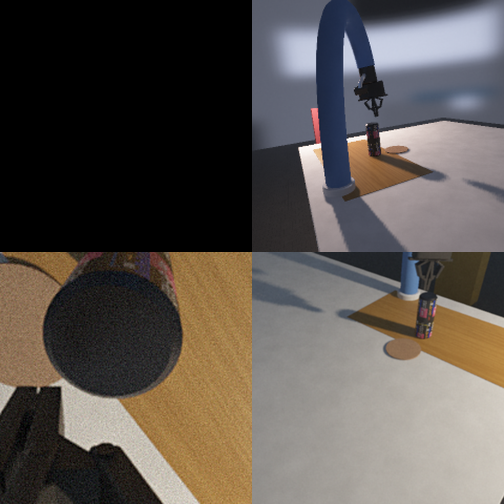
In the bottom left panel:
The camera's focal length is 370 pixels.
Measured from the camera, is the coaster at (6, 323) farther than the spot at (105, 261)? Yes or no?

Yes.

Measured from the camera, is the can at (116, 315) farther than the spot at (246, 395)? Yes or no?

No.

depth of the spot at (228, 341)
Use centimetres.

About 27.6 centimetres.

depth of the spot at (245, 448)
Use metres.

About 0.326 metres.

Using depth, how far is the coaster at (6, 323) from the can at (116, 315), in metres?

About 0.172 metres.

